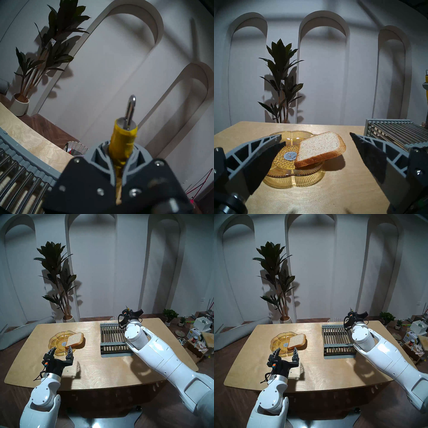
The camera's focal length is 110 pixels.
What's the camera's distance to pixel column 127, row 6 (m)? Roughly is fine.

1.3 m

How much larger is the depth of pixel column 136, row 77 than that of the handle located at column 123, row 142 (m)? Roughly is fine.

1.3 m

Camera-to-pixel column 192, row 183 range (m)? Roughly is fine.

2.0 m

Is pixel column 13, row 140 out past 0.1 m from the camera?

Yes

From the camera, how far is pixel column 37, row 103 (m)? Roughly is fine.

1.5 m

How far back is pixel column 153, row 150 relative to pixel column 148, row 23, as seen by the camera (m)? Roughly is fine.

0.4 m

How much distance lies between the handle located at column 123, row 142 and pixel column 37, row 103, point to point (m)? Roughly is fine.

1.7 m

